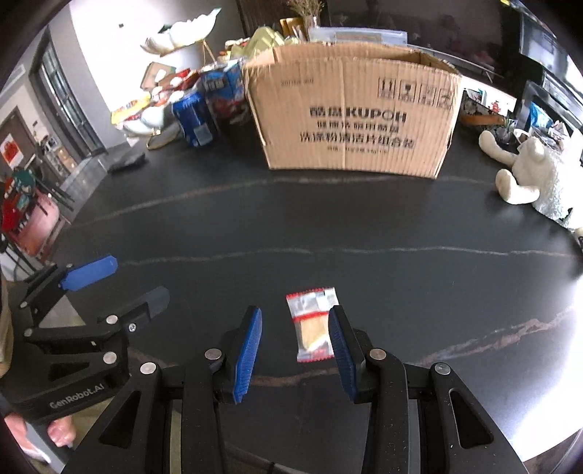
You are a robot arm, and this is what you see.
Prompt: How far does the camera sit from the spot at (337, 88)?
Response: 17.5 cm.

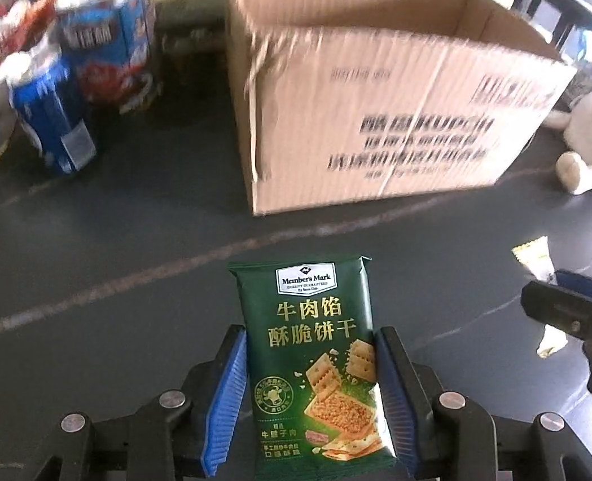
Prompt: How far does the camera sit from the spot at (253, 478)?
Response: 17.2 cm.

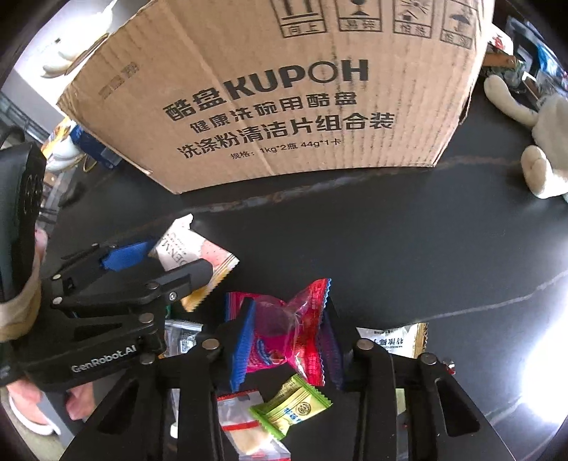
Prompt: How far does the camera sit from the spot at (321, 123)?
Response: 10.5 cm.

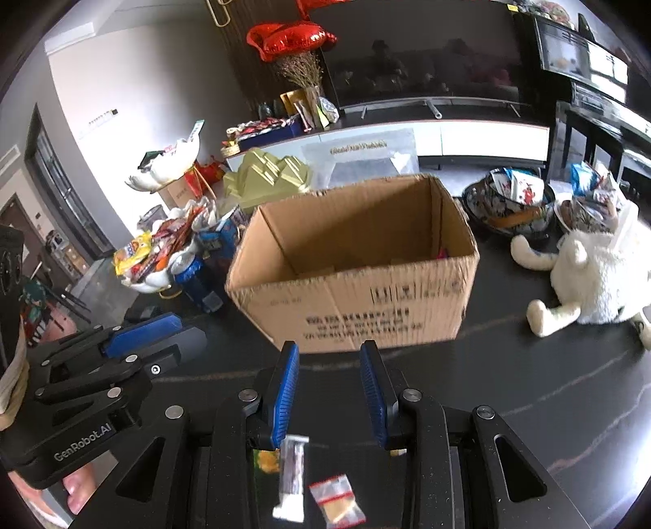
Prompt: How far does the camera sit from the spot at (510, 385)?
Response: 22.0 cm.

